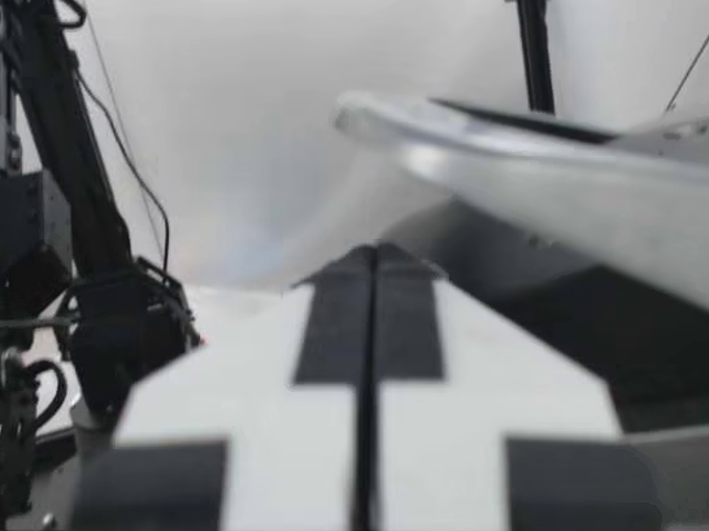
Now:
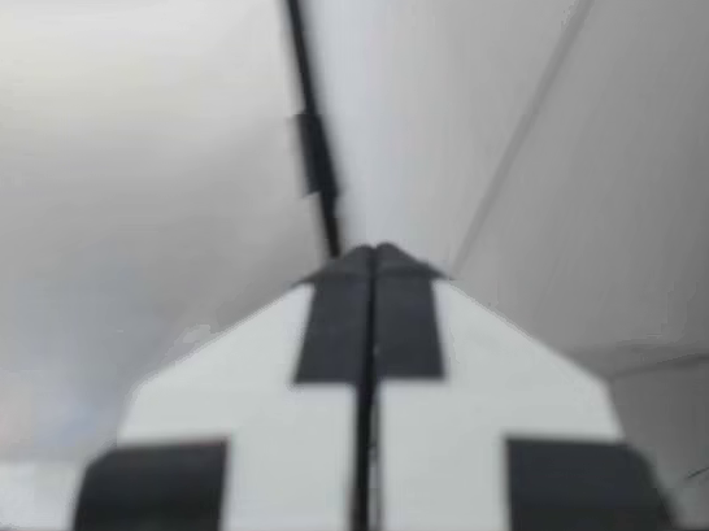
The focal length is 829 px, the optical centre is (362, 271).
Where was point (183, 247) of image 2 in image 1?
[373, 64]
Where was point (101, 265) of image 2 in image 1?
[287, 83]
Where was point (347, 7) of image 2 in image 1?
out of view
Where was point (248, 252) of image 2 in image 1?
[442, 71]
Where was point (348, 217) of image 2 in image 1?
[559, 24]
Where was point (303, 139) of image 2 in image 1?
out of view
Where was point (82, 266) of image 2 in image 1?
[268, 84]
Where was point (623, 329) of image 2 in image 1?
out of view
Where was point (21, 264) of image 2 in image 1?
[207, 81]
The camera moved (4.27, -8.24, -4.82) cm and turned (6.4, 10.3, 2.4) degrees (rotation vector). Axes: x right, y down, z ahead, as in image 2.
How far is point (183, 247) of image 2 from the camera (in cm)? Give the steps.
Match in image 1: (373, 64)
Lens distortion: small
Without the rotation = (373, 64) rotated by (-6.4, -10.3, -2.4) degrees = (217, 161)
Shift in y = 161 − 247 = -86 px
Pixels from centre = 161 − 271 = -110 px
Depth = (focal length × move down − pixels from centre × move ahead) / shift = (829 × (-8.24) − (-110) × (-4.82)) / (-86) = (-6830.96 − 530.2) / (-86) = -7361.16 / (-86) = 85.6 cm
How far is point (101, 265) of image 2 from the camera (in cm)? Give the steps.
Match in image 1: (287, 83)
Lens distortion: small
Without the rotation = (287, 83) rotated by (-6.4, -10.3, -2.4) degrees = (129, 180)
Shift in y = 180 − 265 = -85 px
Pixels from centre = 180 − 271 = -91 px
Depth = (focal length × move down − pixels from centre × move ahead) / shift = (829 × (-8.24) − (-91) × (-4.82)) / (-85) = (-6830.96 − 438.62) / (-85) = -7269.58 / (-85) = 85.5 cm
